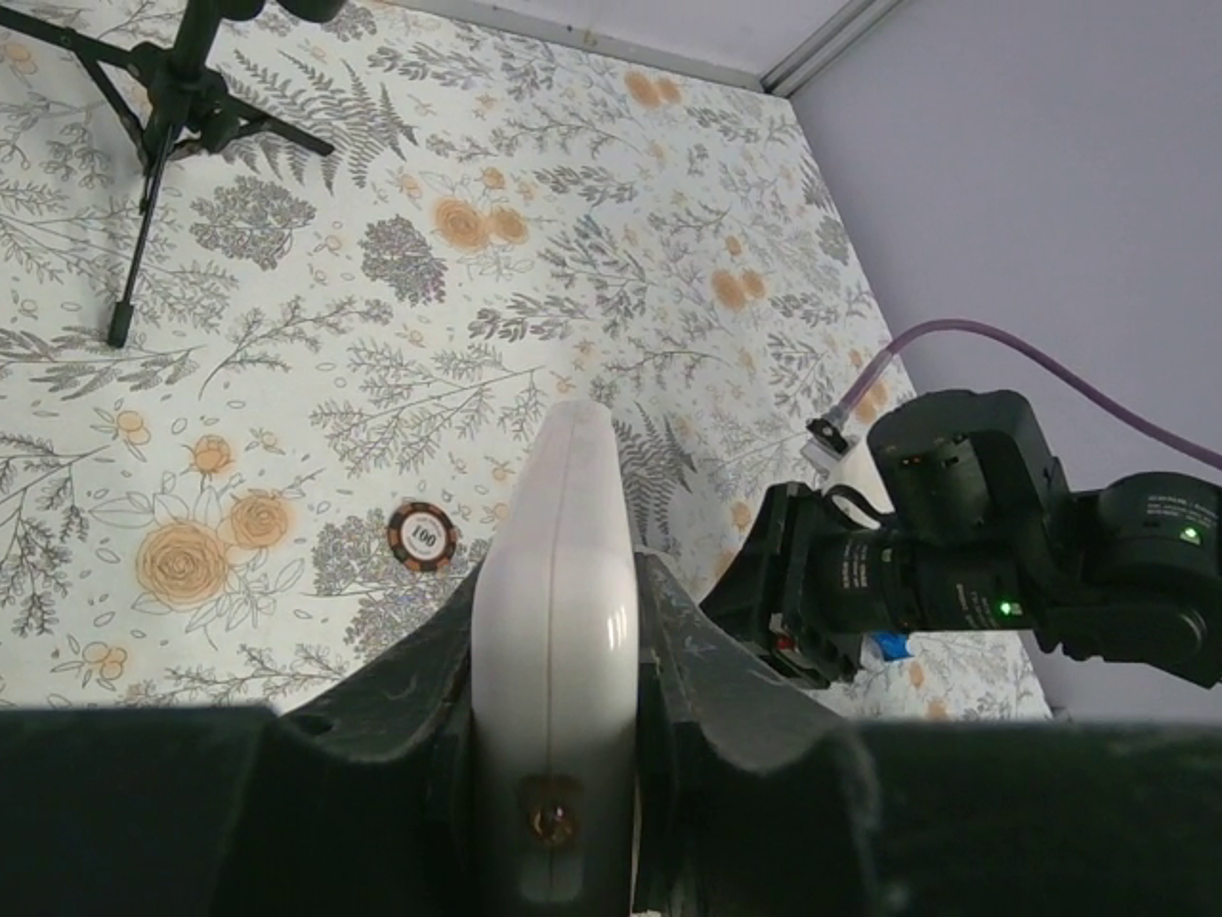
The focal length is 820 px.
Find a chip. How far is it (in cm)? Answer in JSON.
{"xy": [421, 533], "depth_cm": 45.3}
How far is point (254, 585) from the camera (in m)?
0.391
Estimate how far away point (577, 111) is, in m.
0.670
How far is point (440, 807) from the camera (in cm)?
7.1
